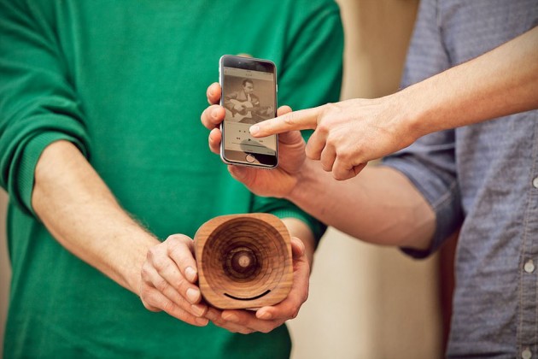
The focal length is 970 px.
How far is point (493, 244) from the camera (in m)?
1.541
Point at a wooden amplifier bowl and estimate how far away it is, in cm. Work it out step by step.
Pixel: (243, 261)
Opposite edges: (195, 256), (291, 265)
Span in pixels = √((291 - 195)² + (265 - 256)²) = 96 px
Real span ≈ 12.0 cm
Depth = focal length × real span / span in pixels = 970 × 12.0 / 96 = 121.2 cm
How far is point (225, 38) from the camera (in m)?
1.471
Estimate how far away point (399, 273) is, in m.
1.820
